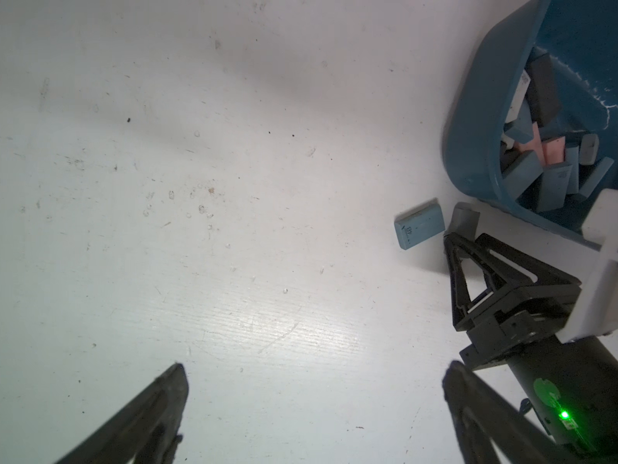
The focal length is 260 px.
If a vertical line swept across the image from right to left, which would it hit last: the blue eraser at column 519, row 129 or the grey-blue eraser at column 423, row 224?
1: the blue eraser 2: the grey-blue eraser
Answer: 2
If an object at the centre and the grey-blue eraser at column 423, row 224 were listed from left to right, would the grey-blue eraser at column 423, row 224 be listed before or after the centre object?
1: before 2: after
Answer: 2
Turn this picture through a half turn: is the grey eraser at column 555, row 178 then on the left or right of it?
1: right 2: left
Answer: 2
